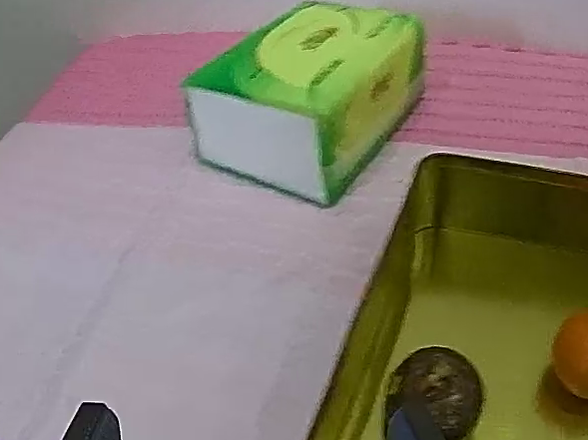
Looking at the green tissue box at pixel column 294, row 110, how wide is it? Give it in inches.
Around 4.6 in
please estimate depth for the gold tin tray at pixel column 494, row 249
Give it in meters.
Around 0.292 m
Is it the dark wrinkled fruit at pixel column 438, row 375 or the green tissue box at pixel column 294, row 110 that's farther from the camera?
The green tissue box
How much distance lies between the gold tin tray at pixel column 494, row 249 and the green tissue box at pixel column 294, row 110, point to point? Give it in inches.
Around 4.8 in
